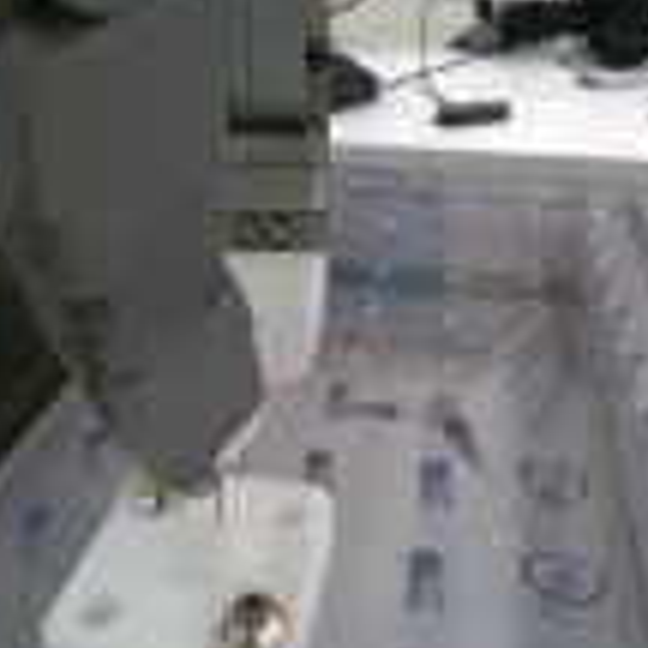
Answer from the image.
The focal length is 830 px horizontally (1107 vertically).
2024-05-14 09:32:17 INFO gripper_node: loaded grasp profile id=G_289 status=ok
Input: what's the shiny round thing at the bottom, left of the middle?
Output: a metal screw or bolt head
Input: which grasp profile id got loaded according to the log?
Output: G_289
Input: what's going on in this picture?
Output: a grey and white robot gripper hangs over a clear plastic bin with purple marks and a couple of thin, pipette-like things in it, with some cables on a white surface behind.
Input: Which of the point located at x=297, y=537 or the spot at x=375, y=375 is the shorter distance from the camera?
Output: The point located at x=297, y=537.
Input: What distance is there between the spot at x=459, y=87 and the point located at x=297, y=537? Report lengths in centimeters.
Output: 68.9 cm.
Input: Range to the spot at x=381, y=105? Report lengths in centimeters.
Output: 73.3 cm.
Input: Report the depth value at the spot at x=459, y=87. Report lengths in centimeters.
Output: 79.4 cm.
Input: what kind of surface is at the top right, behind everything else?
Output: a plain white tabletop
